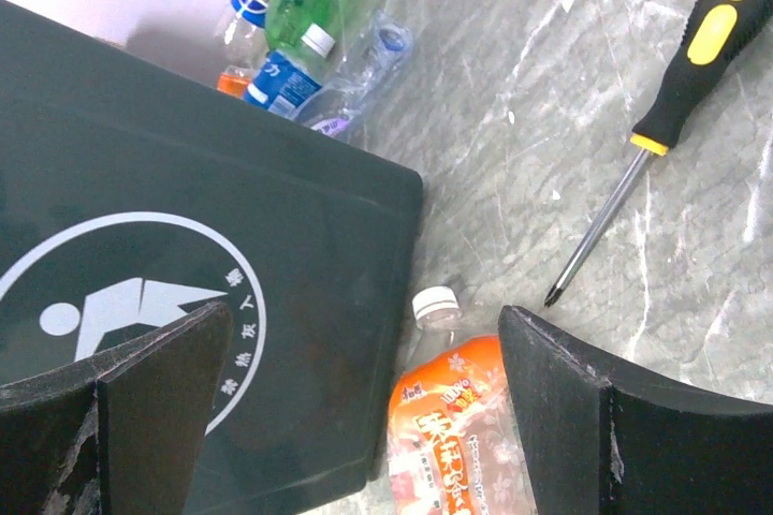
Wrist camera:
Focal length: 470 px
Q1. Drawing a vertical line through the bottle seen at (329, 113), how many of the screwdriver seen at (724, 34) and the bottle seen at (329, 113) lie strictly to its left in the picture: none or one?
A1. none

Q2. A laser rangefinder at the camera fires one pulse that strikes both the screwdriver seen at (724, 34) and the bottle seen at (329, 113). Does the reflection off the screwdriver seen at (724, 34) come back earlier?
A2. yes

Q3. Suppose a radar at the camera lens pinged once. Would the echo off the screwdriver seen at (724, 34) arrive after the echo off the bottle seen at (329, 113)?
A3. no

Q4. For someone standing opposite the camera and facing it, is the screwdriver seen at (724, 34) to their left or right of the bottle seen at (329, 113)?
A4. left

